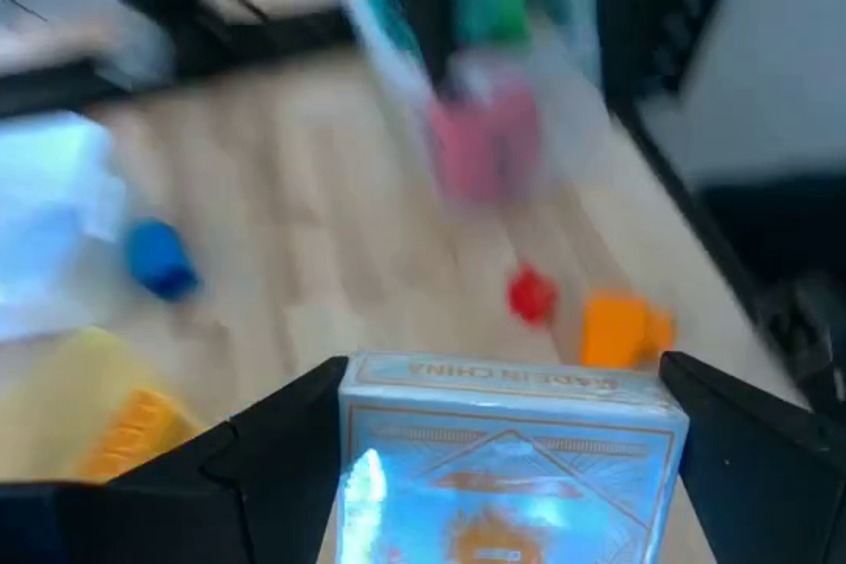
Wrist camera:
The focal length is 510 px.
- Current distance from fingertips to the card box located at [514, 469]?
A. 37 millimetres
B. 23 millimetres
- B
